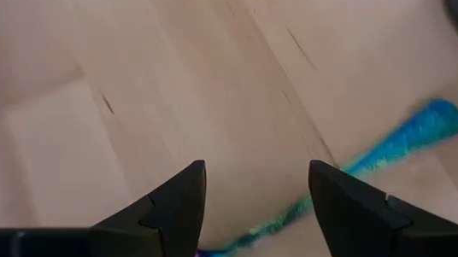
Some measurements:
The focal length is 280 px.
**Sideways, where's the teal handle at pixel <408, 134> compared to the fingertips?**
That's 7.8 cm right.

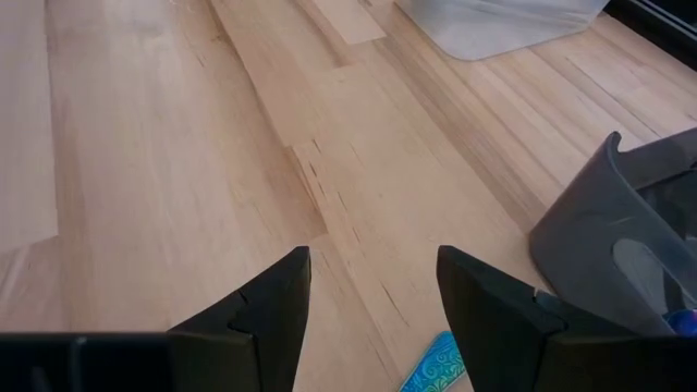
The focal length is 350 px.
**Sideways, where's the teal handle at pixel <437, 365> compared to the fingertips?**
That's 3.5 cm right.

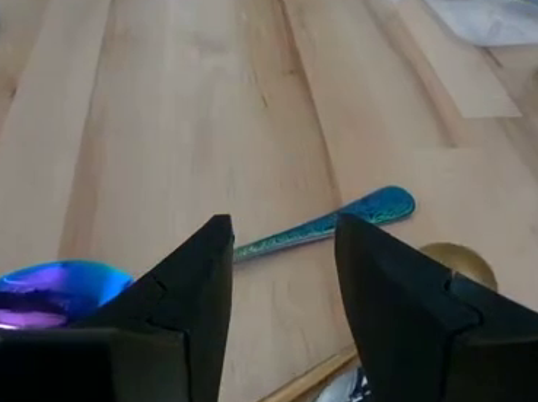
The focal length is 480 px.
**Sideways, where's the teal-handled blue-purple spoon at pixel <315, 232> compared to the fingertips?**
That's 2.2 cm right.

